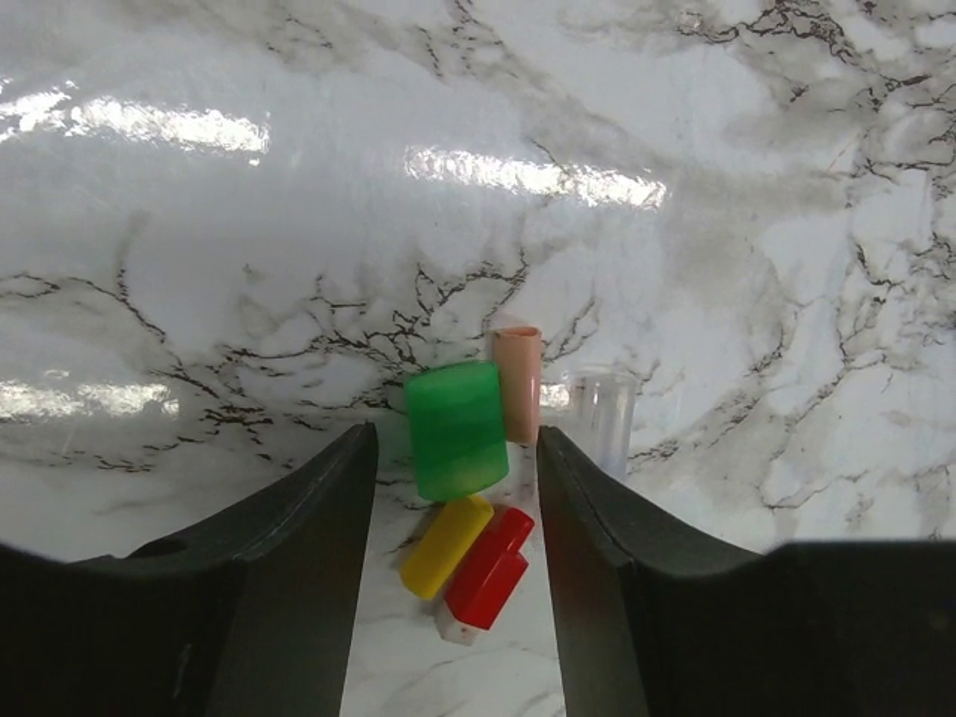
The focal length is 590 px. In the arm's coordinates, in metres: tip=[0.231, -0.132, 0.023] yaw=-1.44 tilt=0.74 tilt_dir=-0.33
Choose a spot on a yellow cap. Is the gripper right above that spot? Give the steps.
Yellow cap: pixel (463, 519)
Where the gripper would land: (456, 439)
Error right in the picture ~ 0.003 m
Error up in the picture ~ -0.025 m
Picture right, in the arm's axes = (cos(yaw), sin(yaw)) = (cos(-1.44), sin(-1.44)) = (0.130, -0.991)
Picture up, in the arm's axes = (-sin(yaw), cos(yaw)) = (0.991, 0.130)
Move = error right * picture right + error up * picture up = 0.003 * (0.130, -0.991) + (-0.025) * (0.991, 0.130) = (-0.024, -0.006) m
Goal = tip + move = (0.231, -0.132) + (-0.024, -0.006) = (0.207, -0.138) m
Length of the move = sqrt((-0.024)**2 + (-0.006)**2) = 0.025 m
Lined up (within 0.02 m)? 0.025 >= 0.02, so no
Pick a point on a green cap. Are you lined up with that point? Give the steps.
Green cap: pixel (453, 402)
Where the gripper would land: (456, 439)
Error right in the picture ~ -0.002 m
Error up in the picture ~ 0.010 m
Picture right, in the arm's axes = (cos(yaw), sin(yaw)) = (cos(-1.44), sin(-1.44)) = (0.130, -0.991)
Picture up, in the arm's axes = (-sin(yaw), cos(yaw)) = (0.991, 0.130)
Move = error right * picture right + error up * picture up = -0.002 * (0.130, -0.991) + 0.010 * (0.991, 0.130) = (0.010, 0.003) m
Goal = tip + move = (0.231, -0.132) + (0.010, 0.003) = (0.241, -0.129) m
Length of the move = sqrt(0.010**2 + 0.003**2) = 0.010 m
Lined up (within 0.02 m)? 0.010 < 0.02, so yes
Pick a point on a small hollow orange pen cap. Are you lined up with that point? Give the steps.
Small hollow orange pen cap: pixel (516, 347)
Where the gripper would land: (456, 439)
Error right in the picture ~ 0.018 m
Error up in the picture ~ 0.022 m
Picture right, in the arm's axes = (cos(yaw), sin(yaw)) = (cos(-1.44), sin(-1.44)) = (0.130, -0.991)
Picture up, in the arm's axes = (-sin(yaw), cos(yaw)) = (0.991, 0.130)
Move = error right * picture right + error up * picture up = 0.018 * (0.130, -0.991) + 0.022 * (0.991, 0.130) = (0.024, -0.015) m
Goal = tip + move = (0.231, -0.132) + (0.024, -0.015) = (0.255, -0.147) m
Length of the move = sqrt(0.024**2 + (-0.015)**2) = 0.028 m
Lined up (within 0.02 m)? 0.028 >= 0.02, so no
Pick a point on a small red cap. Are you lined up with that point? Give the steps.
Small red cap: pixel (493, 568)
Where the gripper would land: (456, 439)
Error right in the picture ~ 0.011 m
Error up in the picture ~ -0.041 m
Picture right, in the arm's axes = (cos(yaw), sin(yaw)) = (cos(-1.44), sin(-1.44)) = (0.130, -0.991)
Picture up, in the arm's axes = (-sin(yaw), cos(yaw)) = (0.991, 0.130)
Move = error right * picture right + error up * picture up = 0.011 * (0.130, -0.991) + (-0.041) * (0.991, 0.130) = (-0.039, -0.016) m
Goal = tip + move = (0.231, -0.132) + (-0.039, -0.016) = (0.192, -0.148) m
Length of the move = sqrt((-0.039)**2 + (-0.016)**2) = 0.042 m
Lined up (within 0.02 m)? 0.042 >= 0.02, so no
